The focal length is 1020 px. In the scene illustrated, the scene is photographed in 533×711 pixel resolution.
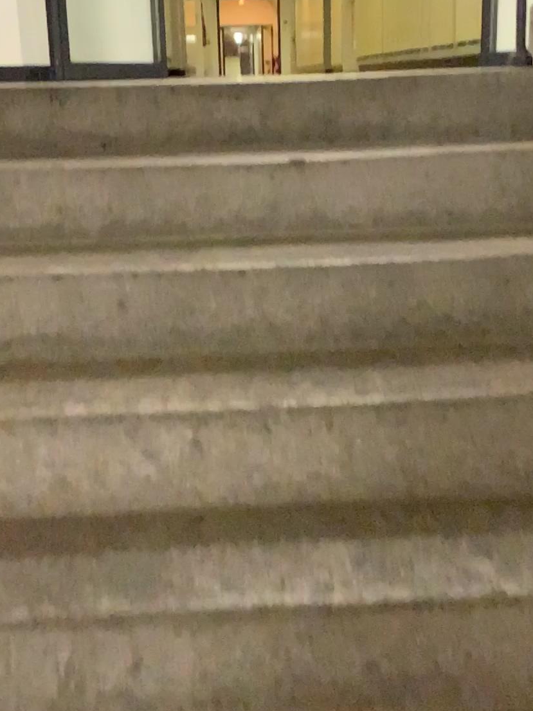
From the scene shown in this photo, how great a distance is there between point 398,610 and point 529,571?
0.20 metres

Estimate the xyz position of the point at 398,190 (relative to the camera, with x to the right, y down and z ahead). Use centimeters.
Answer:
(26, -33, 199)

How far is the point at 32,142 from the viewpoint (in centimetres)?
219

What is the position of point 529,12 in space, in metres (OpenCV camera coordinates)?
(0.62, -0.81, 2.37)

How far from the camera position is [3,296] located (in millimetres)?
1826

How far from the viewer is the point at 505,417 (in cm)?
155

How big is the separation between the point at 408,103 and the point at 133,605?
1.32 meters

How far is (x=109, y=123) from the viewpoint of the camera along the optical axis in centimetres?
217

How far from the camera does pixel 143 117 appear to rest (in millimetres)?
2160

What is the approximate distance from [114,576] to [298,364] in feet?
1.85

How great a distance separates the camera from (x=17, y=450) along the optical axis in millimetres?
1528

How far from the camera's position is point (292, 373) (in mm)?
1628

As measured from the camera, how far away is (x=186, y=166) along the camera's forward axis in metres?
2.01

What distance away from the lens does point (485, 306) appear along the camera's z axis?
1823 millimetres

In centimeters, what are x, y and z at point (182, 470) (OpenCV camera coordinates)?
(-13, 17, 154)

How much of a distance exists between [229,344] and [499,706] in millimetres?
769
